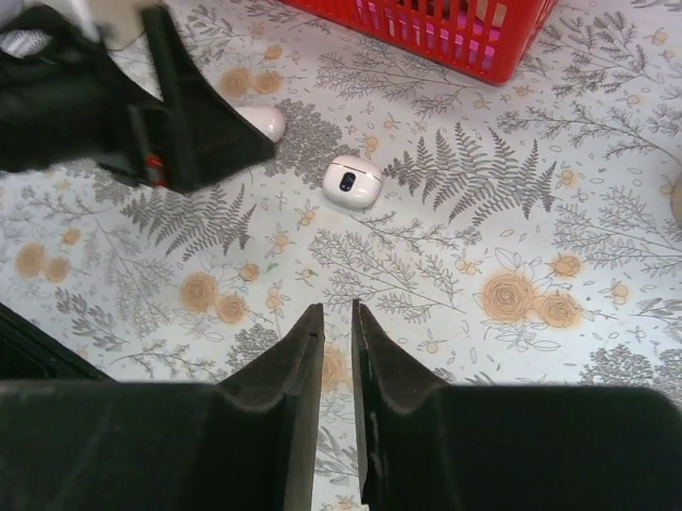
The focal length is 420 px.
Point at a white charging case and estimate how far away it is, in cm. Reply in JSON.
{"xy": [352, 185], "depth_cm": 38.3}
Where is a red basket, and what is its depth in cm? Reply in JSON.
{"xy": [465, 42], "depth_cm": 36.0}
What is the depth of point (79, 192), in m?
0.474
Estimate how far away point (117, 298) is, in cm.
43.1
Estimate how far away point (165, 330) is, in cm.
41.2
